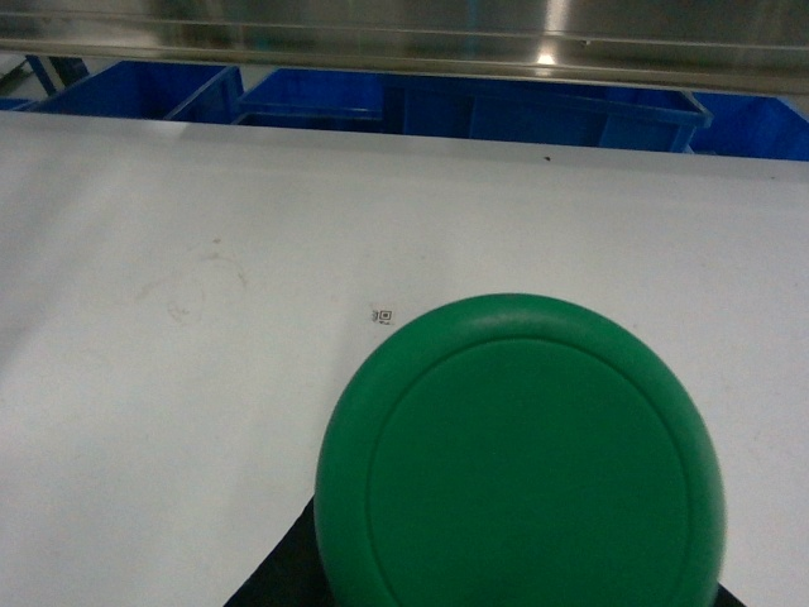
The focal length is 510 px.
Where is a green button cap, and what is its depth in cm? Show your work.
Location: (518, 458)
Edge pixels: (321, 450), (712, 450)
Apparent span = 712 − 321 = 391 px
Actual span ≈ 5.5 cm
Depth = focal length × actual span ÷ apparent span = 510 × 5.5 ÷ 391 = 7.2 cm
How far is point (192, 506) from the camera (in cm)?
27.8
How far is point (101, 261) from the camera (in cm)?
40.0
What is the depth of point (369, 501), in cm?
6.9
